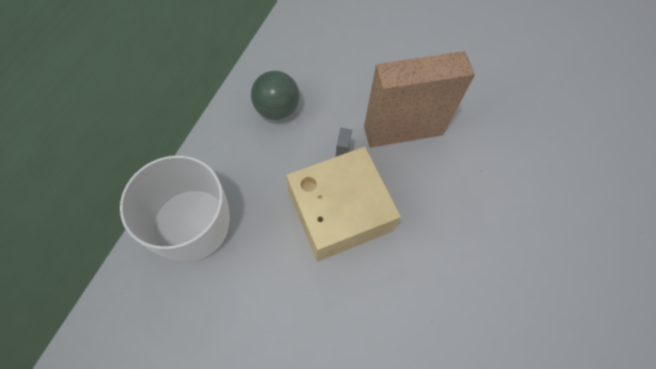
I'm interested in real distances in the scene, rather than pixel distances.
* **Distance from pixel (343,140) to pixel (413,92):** 10.4 centimetres
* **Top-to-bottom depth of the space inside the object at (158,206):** 8.1 centimetres
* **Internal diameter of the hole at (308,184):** 2.0 centimetres
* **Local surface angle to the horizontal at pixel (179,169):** 88 deg
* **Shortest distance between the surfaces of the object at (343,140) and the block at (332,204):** 0.6 centimetres
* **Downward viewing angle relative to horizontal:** 66 deg
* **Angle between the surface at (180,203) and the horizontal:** 0 deg
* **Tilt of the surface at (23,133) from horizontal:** 90 deg
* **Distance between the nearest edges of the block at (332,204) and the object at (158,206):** 7.5 centimetres
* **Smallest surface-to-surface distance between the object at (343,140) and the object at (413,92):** 2.8 centimetres
